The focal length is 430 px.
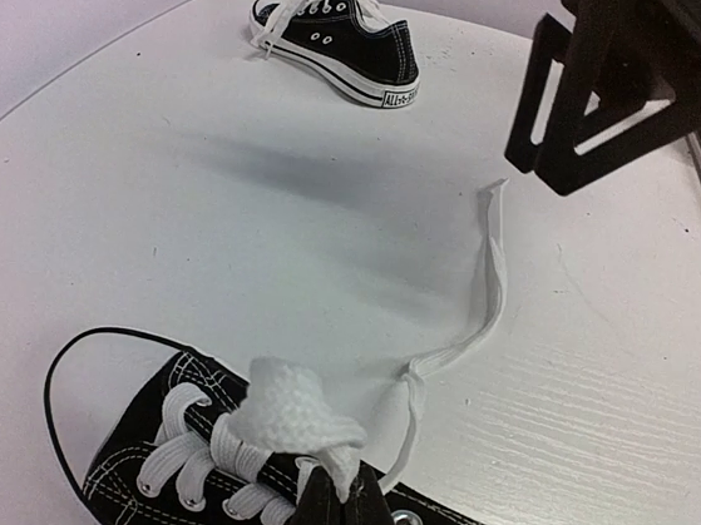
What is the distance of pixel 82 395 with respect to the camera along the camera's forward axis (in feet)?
0.453

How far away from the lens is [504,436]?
0.175m

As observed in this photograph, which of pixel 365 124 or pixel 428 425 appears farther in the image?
pixel 365 124

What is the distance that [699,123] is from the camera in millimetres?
103

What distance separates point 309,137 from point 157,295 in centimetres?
16.3

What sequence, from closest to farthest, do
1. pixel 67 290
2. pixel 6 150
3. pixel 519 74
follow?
pixel 67 290 → pixel 6 150 → pixel 519 74

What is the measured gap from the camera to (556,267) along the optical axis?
238mm

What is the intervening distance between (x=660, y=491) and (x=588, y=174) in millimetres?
162

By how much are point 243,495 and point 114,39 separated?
0.632 meters

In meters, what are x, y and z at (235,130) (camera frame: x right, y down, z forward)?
(-0.090, -0.102, 0.313)

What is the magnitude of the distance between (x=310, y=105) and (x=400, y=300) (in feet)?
0.652

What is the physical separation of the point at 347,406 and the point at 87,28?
60.0cm

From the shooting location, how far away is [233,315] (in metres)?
0.212

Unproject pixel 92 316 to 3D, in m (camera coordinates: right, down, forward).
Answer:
(-0.143, 0.030, 0.206)

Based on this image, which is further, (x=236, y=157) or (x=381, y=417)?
(x=236, y=157)

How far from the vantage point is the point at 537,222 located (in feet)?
0.857

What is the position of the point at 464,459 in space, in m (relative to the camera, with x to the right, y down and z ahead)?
(0.050, 0.086, 0.169)

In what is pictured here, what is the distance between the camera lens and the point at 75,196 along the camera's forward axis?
268 millimetres

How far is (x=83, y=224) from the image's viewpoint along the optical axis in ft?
0.819

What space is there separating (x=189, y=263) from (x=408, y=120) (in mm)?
203

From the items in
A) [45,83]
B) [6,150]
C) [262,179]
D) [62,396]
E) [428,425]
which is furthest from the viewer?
[45,83]

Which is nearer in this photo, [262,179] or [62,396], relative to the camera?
[62,396]

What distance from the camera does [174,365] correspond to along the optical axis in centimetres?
14.9
